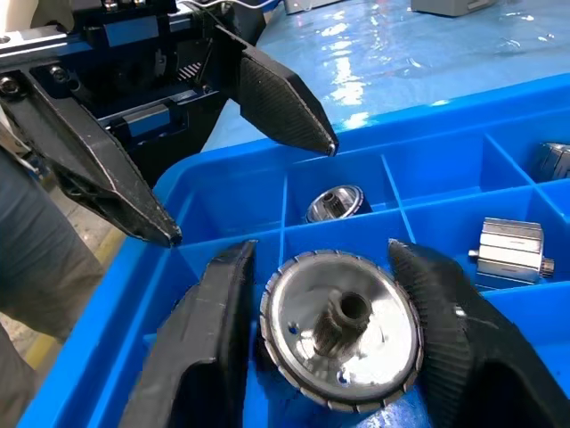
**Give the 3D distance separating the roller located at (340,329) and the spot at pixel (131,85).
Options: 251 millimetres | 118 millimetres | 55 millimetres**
118 millimetres

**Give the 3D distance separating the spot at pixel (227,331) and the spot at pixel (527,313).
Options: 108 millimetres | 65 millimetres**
108 millimetres

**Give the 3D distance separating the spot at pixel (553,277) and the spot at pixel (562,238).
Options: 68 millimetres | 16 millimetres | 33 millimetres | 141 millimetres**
16 millimetres

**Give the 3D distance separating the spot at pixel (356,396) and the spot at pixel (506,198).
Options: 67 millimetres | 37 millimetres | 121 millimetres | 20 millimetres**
121 millimetres

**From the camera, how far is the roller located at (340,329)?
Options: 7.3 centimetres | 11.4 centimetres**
7.3 centimetres

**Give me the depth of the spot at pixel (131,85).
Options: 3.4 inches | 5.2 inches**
5.2 inches

